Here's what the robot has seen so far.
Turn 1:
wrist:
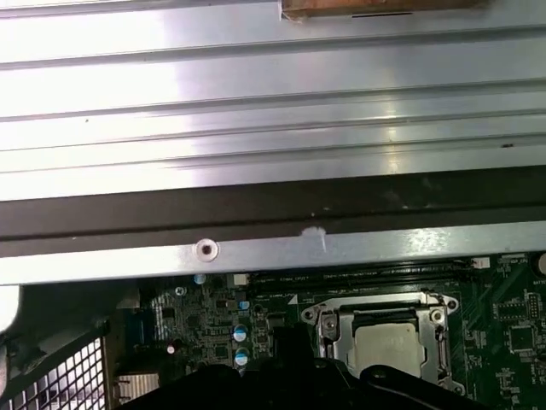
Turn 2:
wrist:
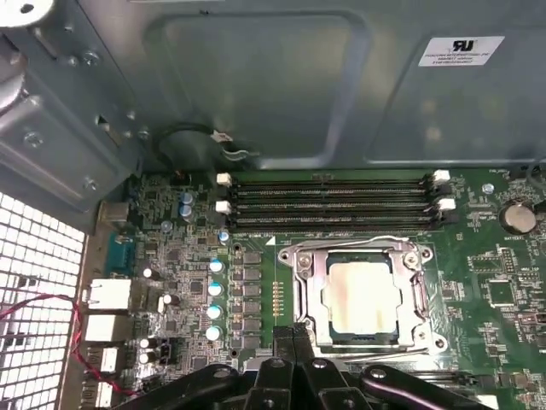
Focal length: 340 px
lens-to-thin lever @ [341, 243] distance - 22.5 centimetres
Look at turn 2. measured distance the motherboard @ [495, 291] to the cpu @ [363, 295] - 8.8 centimetres
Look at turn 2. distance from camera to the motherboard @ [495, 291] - 21.7 centimetres
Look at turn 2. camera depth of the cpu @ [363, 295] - 20.9 centimetres
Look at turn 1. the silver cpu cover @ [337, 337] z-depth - 21.4 centimetres
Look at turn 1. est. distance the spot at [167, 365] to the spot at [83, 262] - 15.9 centimetres
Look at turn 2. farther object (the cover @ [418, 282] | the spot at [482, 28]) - the cover @ [418, 282]
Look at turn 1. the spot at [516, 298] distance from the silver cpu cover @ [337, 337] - 12.2 centimetres
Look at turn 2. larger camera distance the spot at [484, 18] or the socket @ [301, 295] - the socket @ [301, 295]
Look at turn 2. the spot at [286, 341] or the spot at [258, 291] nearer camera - the spot at [286, 341]
